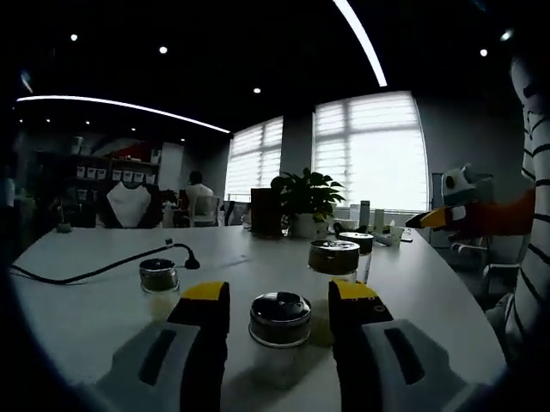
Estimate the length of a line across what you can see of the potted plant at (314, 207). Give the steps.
Real size ≈ 31.9 cm
Edge pixels: (302, 176), (325, 233)
Size in pixels = √((325 - 302)² + (233 - 176)²) = 61 px
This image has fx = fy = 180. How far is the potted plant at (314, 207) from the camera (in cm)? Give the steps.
Depth = focal length · real size / size in pixels = 180 · 31.9 / 61 = 94.1 cm
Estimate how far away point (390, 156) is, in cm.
204.1
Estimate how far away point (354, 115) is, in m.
2.364
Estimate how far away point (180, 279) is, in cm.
29.4
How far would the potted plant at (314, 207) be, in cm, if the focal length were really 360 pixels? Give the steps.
Depth = focal length · real size / size in pixels = 360 · 31.9 / 61 = 188.3 cm
